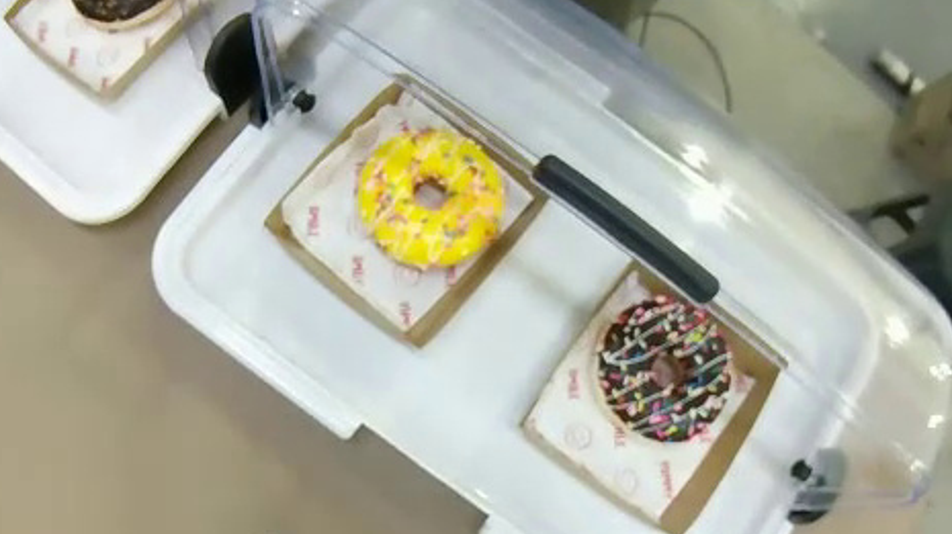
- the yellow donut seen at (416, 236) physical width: 9 centimeters
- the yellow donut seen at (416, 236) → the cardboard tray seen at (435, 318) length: 6 centimeters
